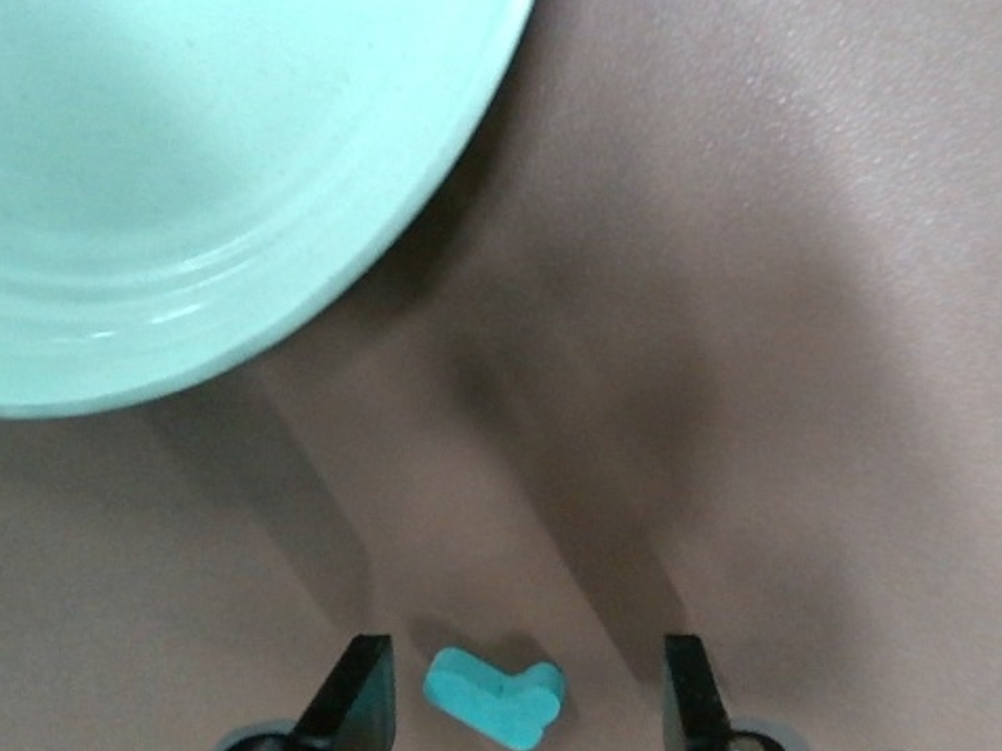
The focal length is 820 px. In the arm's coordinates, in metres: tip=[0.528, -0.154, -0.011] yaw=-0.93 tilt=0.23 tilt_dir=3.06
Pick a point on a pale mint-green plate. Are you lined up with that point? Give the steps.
Pale mint-green plate: at (194, 74)
Going straight down, the gripper lands at: (525, 675)
Offset right in the image: about -0.054 m
Offset up in the image: about 0.116 m
Image right, in the arm's axes = (cos(yaw), sin(yaw)) = (cos(-0.93), sin(-0.93)) = (0.598, -0.802)
Image up, in the arm's axes = (-sin(yaw), cos(yaw)) = (0.802, 0.598)
Move = offset right * image right + offset up * image up = -0.054 * (0.598, -0.802) + 0.116 * (0.802, 0.598) = (0.061, 0.113) m
New position = tip + move = (0.528, -0.154) + (0.061, 0.113) = (0.589, -0.041) m
Length of the move = sqrt(0.061^2 + 0.113^2) = 0.128 m
Lined up (within 0.02 m)? 0.128 >= 0.02, so no
